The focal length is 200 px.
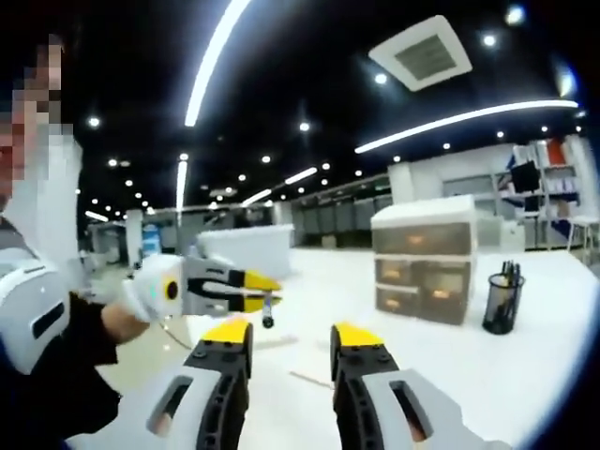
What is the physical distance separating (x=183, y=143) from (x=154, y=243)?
3.895 meters

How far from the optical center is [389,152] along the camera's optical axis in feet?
14.518

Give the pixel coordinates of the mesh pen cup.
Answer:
(503, 298)

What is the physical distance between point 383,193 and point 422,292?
5.433 meters

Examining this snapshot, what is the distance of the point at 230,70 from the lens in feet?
5.345

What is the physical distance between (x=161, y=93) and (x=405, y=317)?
3029 millimetres

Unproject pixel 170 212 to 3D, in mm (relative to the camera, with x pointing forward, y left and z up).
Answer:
(5211, 3836, 619)

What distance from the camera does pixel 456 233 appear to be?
262 millimetres

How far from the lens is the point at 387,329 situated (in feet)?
1.118

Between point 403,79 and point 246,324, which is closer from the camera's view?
point 246,324

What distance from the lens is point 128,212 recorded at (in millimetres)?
4868

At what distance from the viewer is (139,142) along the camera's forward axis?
2.519 metres

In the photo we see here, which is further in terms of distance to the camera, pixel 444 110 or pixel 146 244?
pixel 146 244

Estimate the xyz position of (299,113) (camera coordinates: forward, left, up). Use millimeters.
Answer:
(2796, -70, 1915)

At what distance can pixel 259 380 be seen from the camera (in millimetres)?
241

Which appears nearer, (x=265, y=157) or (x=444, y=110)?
(x=444, y=110)

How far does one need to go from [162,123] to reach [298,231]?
15.023ft

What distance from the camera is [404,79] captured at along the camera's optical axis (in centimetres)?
142.1
